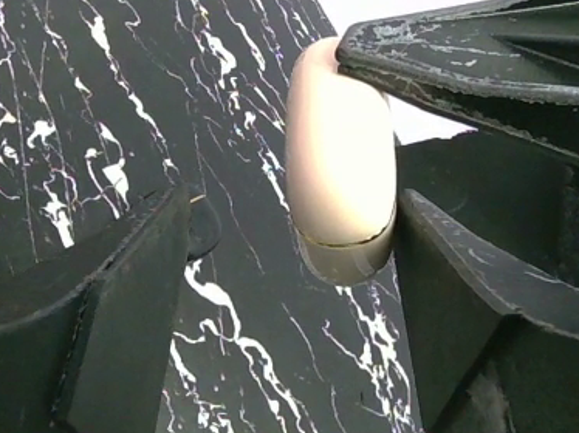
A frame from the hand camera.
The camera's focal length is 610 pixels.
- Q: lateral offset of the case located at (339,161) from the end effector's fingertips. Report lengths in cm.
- Right by 1.1 cm
